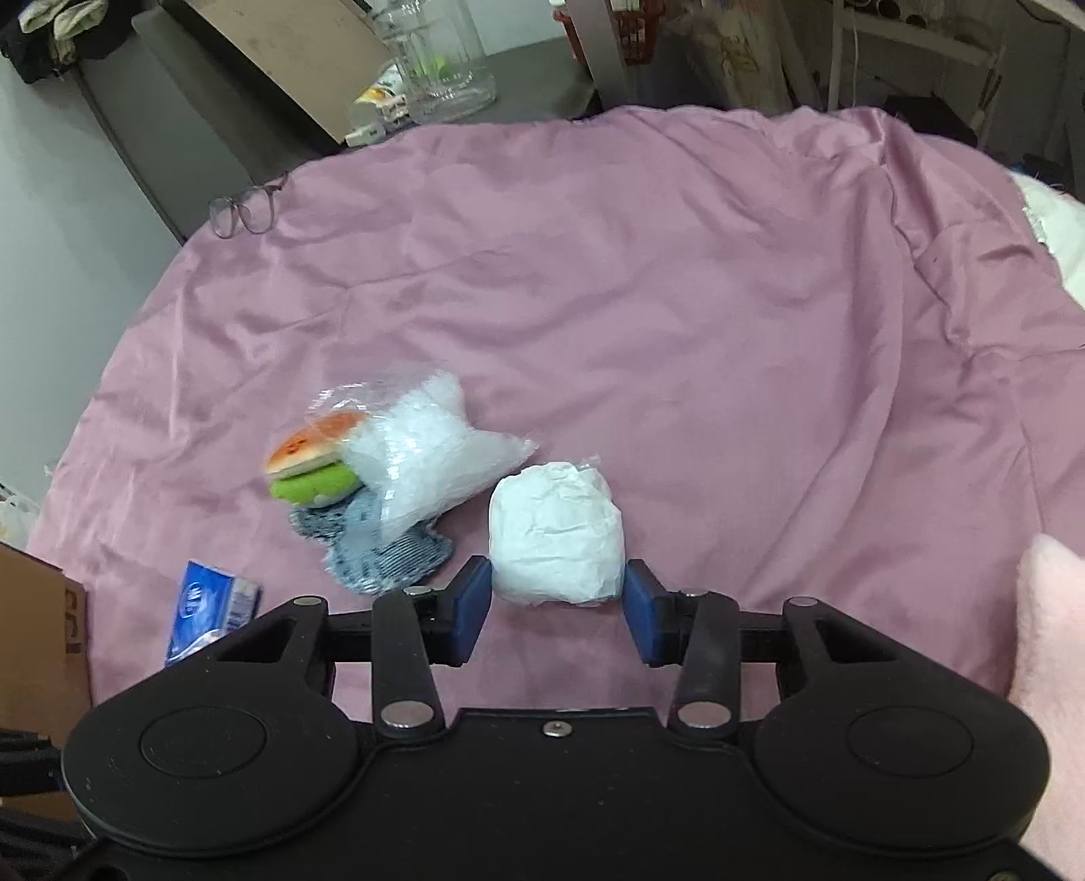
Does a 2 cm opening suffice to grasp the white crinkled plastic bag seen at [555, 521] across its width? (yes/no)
No
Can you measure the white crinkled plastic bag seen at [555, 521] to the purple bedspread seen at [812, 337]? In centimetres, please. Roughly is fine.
16 cm
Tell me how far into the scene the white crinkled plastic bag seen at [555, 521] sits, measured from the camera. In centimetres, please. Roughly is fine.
14 cm
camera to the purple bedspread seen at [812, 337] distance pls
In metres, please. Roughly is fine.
0.22 m
